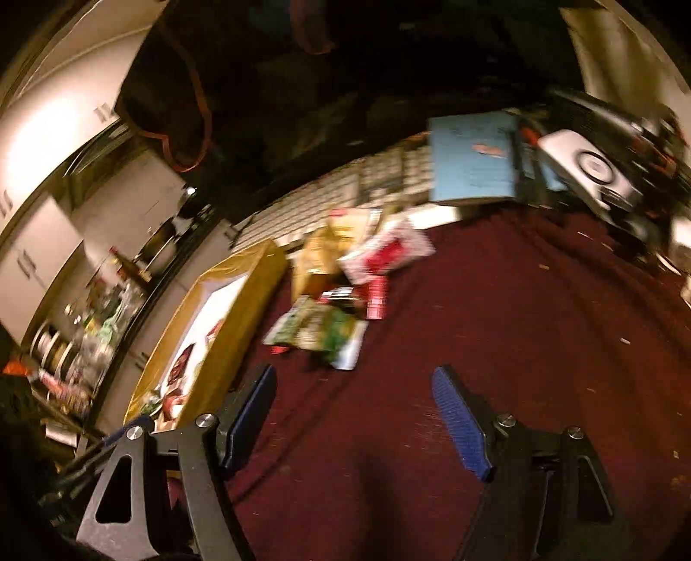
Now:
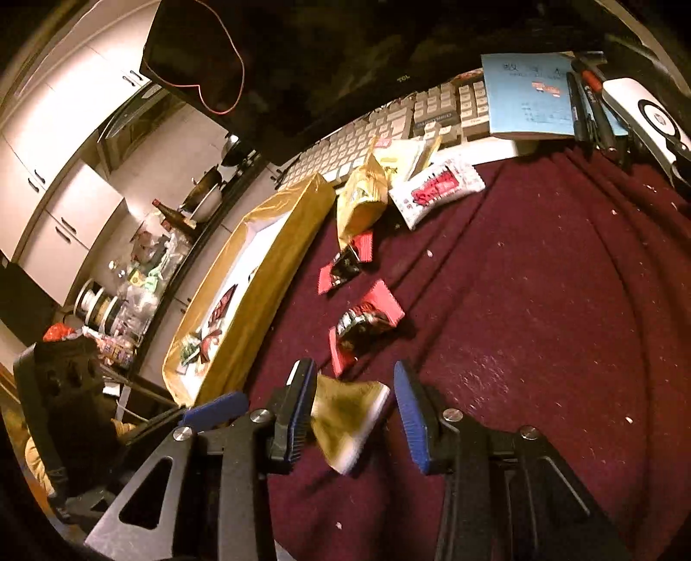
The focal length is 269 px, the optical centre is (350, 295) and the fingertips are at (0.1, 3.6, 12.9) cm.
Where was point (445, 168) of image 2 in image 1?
[392, 236]
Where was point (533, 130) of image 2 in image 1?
[474, 195]
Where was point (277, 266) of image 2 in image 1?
[236, 327]
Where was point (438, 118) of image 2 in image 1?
[386, 184]
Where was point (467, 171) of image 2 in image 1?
[413, 238]
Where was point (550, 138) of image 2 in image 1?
[489, 202]
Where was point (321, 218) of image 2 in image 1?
[275, 284]
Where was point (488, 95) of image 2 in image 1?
[433, 162]
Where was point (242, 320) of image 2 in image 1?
[205, 379]
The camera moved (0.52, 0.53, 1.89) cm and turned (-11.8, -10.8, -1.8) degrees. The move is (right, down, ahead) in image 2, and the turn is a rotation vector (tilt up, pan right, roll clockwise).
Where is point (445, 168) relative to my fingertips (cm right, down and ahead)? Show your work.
Match in image 1: (392, 236)
Lens distortion: too large to triangulate
Depth ≈ 17.9 cm
Right of the camera ≈ 7.2 cm
Down from the camera ≈ -9.7 cm
From the fingertips = (right, down, depth) - fingertips = (7.2, -9.7, 17.9) - (0.1, 3.6, 12.9) = (7.1, -13.3, 5.0) cm
If I closed now, would that point be between the fingertips? no
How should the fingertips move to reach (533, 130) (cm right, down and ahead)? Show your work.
Match in image 1: (474, 195)
Lens distortion: too large to triangulate
Depth ≈ 13.4 cm
Right of the camera ≈ 13.4 cm
Down from the camera ≈ -12.1 cm
From the fingertips = (right, down, depth) - fingertips = (13.4, -12.1, 13.4) - (0.1, 3.6, 12.9) = (13.3, -15.7, 0.5) cm
If I closed now, would that point be between the fingertips? no
